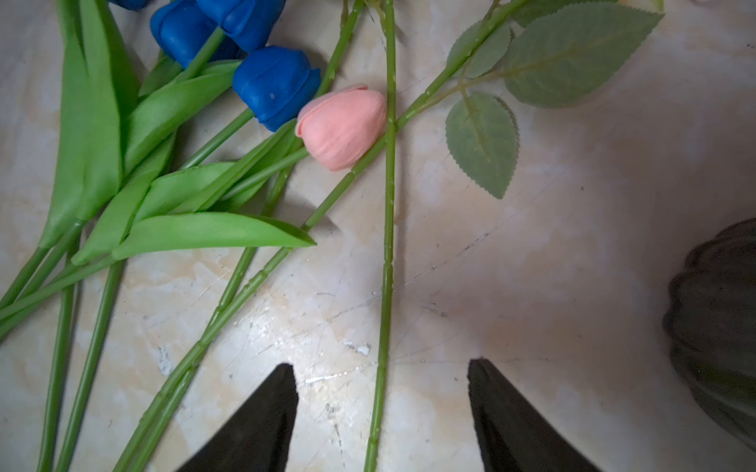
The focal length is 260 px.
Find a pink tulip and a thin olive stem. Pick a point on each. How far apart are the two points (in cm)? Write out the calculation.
Pink tulip: at (340, 122), depth ≈ 12.3 cm
Thin olive stem: at (390, 25), depth ≈ 14.1 cm
Offset across the image ≈ 6.0 cm
Depth offset = 14.1 - 12.3 = 1.8 cm
Distance = √(offset across the image² + depth offset²) = √(6.0² + 1.8²) = 6.3 cm
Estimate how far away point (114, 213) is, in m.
0.145
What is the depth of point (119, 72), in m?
0.126
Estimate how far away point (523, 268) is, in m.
0.142
